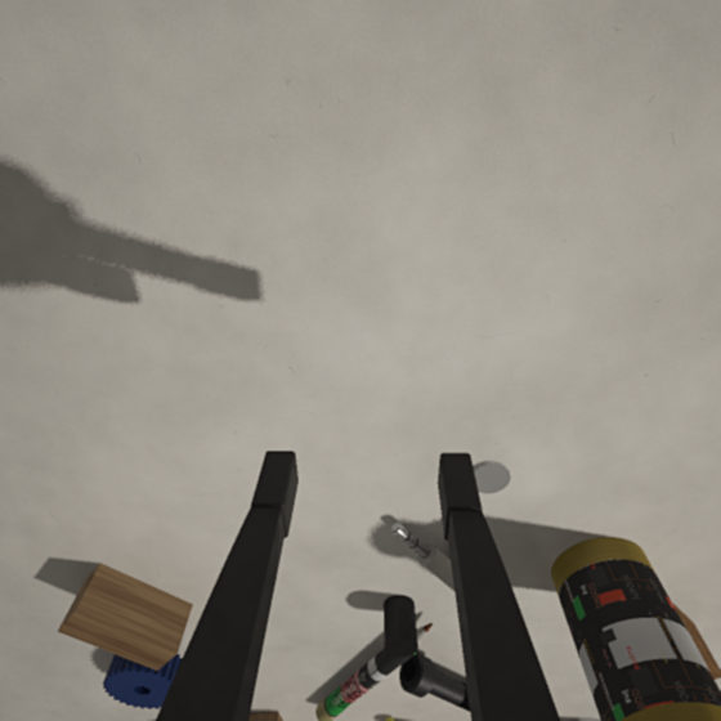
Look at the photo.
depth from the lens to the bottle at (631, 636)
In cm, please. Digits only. 24.6
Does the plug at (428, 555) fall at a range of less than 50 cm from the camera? Yes.
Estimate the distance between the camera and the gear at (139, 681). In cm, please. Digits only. 34.9
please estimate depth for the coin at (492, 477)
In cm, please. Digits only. 26.7
